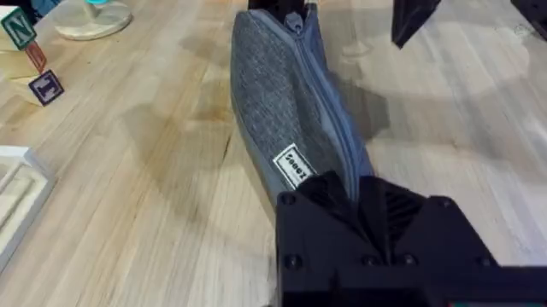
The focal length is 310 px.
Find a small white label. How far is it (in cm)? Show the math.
Location: (296, 165)
Edge pixels: (282, 174), (304, 158)
Size in the image = √((304 − 282)² + (174 − 158)²) = 27 px
Actual size ≈ 2.0 cm
Distance = focal length × actual size / size in the image = 310 × 2.0 / 27 = 23.0 cm
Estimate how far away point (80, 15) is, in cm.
44.3
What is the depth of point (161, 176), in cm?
26.8
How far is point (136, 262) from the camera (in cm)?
22.0
